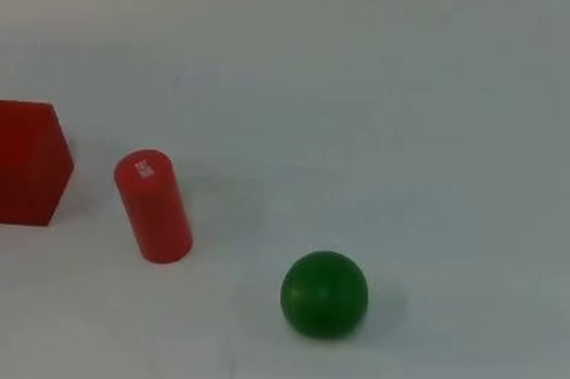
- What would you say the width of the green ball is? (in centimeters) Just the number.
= 4.2
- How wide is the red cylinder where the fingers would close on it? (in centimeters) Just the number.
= 2.8
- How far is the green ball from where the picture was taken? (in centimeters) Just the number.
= 44.8
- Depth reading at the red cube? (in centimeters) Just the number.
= 49.0
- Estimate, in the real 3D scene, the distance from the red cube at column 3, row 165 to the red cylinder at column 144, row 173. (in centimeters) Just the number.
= 8.2
